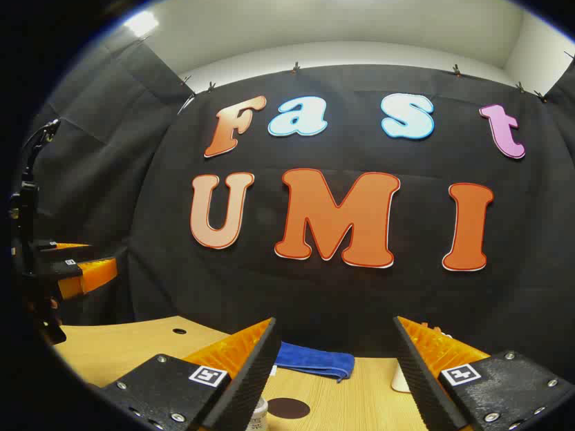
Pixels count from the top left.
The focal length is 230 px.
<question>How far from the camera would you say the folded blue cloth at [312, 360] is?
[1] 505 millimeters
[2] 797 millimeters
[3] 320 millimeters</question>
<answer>[1] 505 millimeters</answer>
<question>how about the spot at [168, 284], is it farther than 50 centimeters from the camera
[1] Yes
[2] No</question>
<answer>[1] Yes</answer>
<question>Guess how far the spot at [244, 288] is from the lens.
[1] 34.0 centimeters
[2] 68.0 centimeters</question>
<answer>[2] 68.0 centimeters</answer>
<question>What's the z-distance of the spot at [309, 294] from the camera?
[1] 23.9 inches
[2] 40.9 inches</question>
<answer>[1] 23.9 inches</answer>
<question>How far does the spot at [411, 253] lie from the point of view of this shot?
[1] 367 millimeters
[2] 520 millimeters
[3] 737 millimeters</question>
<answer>[2] 520 millimeters</answer>
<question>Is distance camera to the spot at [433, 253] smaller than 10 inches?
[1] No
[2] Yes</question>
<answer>[1] No</answer>
